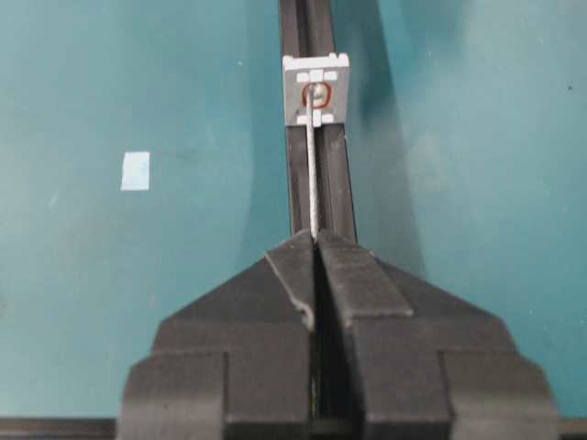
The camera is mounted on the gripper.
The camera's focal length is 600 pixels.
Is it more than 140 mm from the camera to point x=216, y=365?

No

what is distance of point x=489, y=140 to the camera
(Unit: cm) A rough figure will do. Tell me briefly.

The distance from the camera to point x=489, y=140 is 24 cm.

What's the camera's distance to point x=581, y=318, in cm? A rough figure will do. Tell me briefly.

From where the picture was taken, point x=581, y=318 is about 20 cm away.

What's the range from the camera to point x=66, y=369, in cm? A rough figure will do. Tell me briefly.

The camera sees point x=66, y=369 at a depth of 20 cm.

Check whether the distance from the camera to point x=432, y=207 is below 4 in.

No

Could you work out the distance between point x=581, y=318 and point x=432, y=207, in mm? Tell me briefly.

A straight line from point x=581, y=318 to point x=432, y=207 would be 63 mm long.

